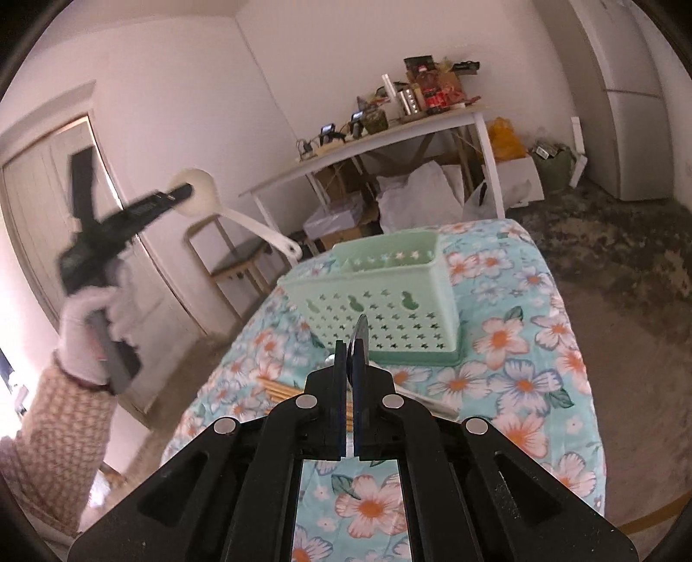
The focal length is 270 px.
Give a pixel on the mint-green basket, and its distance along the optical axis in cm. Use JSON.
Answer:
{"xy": [381, 302], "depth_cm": 25.7}

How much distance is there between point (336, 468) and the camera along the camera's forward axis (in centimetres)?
22.1

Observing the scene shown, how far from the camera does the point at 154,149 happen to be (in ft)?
4.10

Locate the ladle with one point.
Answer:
(242, 220)

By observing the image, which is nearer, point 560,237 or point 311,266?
point 311,266

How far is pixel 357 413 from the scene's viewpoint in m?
0.07

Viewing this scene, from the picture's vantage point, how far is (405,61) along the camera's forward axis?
1260mm

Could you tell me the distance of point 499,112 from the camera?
143.8 cm

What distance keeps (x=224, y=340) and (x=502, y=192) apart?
1.83 m

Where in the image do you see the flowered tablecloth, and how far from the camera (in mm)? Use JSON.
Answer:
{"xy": [519, 346], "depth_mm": 243}

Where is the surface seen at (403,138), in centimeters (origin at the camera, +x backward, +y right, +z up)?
(-83.3, 17.8, 51.8)

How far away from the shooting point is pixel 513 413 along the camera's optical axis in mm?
193

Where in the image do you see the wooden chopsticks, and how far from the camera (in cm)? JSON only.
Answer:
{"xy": [281, 389], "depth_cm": 33.2}

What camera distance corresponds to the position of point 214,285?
56.74 inches

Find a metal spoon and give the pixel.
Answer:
(360, 341)

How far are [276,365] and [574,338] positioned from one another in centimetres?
39.8

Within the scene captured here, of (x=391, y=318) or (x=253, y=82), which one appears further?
(x=253, y=82)

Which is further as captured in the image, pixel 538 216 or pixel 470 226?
pixel 538 216

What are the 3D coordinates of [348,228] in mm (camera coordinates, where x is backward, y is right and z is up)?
(-1369, -27, 290)

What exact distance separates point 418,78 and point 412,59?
43.3cm

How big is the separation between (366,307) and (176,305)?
5.988 feet

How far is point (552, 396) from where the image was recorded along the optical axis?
0.18 metres
